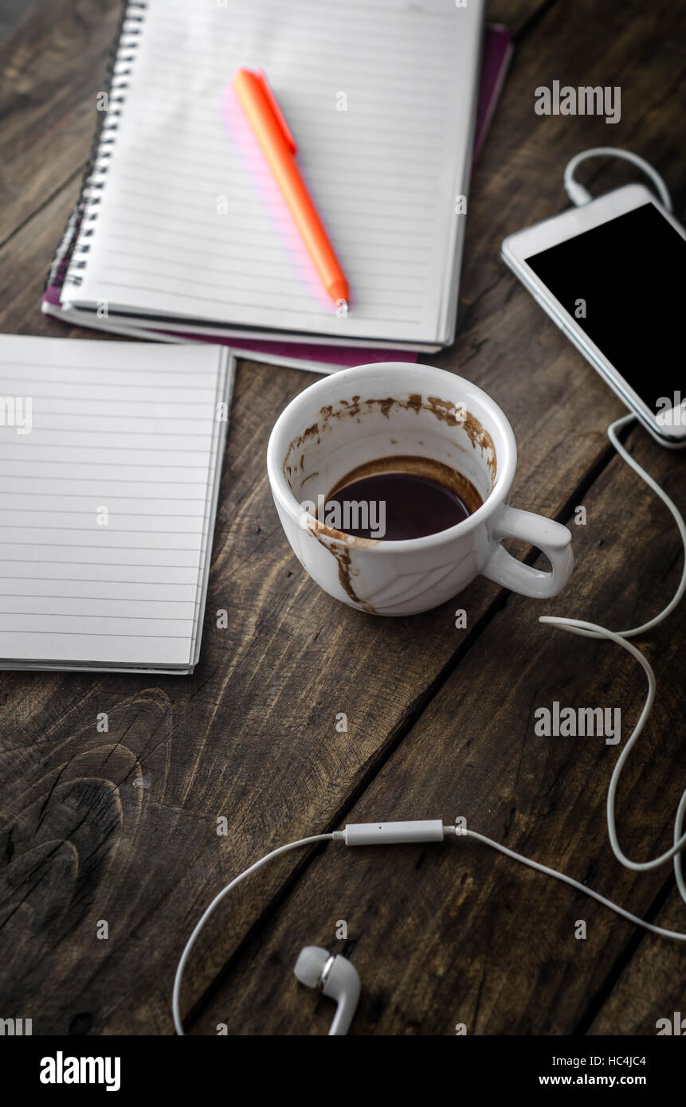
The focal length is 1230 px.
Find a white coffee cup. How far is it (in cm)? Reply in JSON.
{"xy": [413, 431], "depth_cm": 42.9}
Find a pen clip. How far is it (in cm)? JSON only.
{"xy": [276, 110], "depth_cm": 53.0}
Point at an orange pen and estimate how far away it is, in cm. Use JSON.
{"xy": [289, 177], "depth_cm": 51.1}
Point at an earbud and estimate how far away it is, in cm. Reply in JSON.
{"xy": [331, 982], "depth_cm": 37.8}
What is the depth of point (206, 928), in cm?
39.2
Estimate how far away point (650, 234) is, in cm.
49.2
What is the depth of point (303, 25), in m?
0.564
